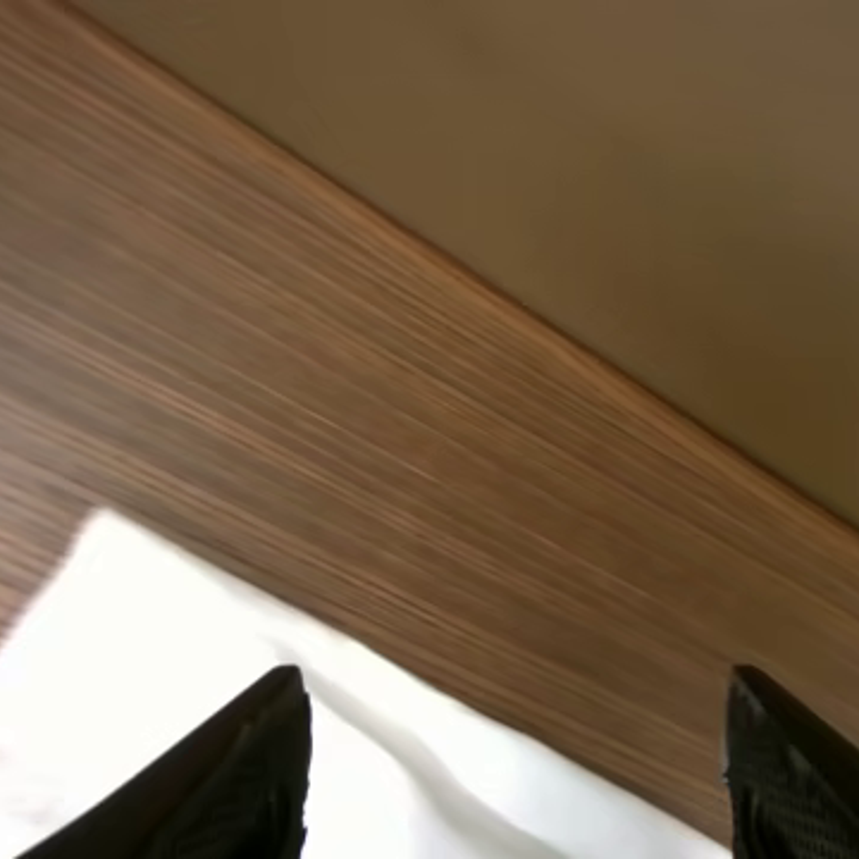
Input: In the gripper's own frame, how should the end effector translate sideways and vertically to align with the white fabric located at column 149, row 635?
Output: Left 3.9 inches / down 2.7 inches.
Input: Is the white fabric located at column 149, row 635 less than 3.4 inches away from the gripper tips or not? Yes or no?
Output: No.
